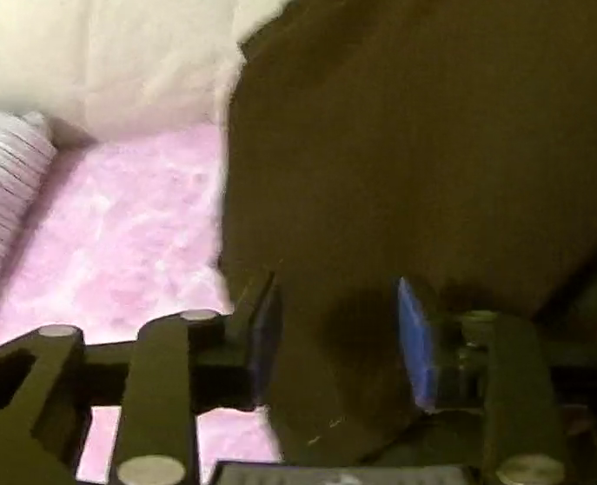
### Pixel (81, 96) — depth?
Roughly 0.663m.

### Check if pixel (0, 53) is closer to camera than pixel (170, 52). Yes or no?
No.

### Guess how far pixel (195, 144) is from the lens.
Roughly 0.635m.

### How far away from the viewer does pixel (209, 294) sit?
Roughly 0.520m.

